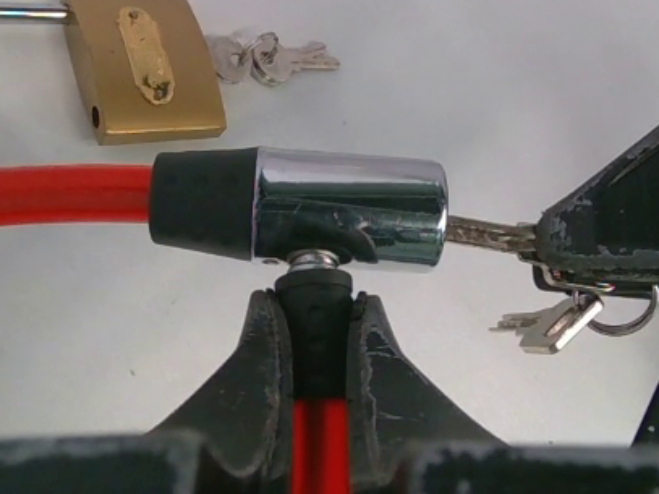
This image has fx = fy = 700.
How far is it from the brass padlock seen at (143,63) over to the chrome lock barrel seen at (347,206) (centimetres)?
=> 13.2 cm
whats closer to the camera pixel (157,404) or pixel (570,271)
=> pixel (570,271)
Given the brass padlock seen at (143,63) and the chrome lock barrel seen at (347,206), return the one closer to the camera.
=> the chrome lock barrel
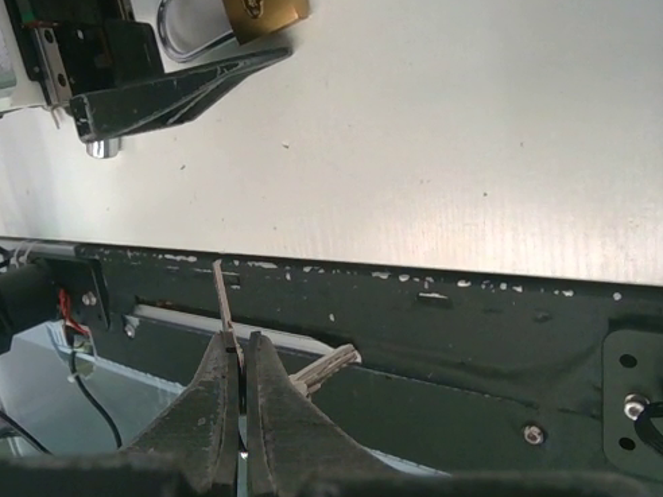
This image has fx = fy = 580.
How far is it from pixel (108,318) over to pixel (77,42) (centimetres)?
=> 31.9 cm
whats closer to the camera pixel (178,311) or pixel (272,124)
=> pixel (272,124)
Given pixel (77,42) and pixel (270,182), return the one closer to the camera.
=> pixel (77,42)
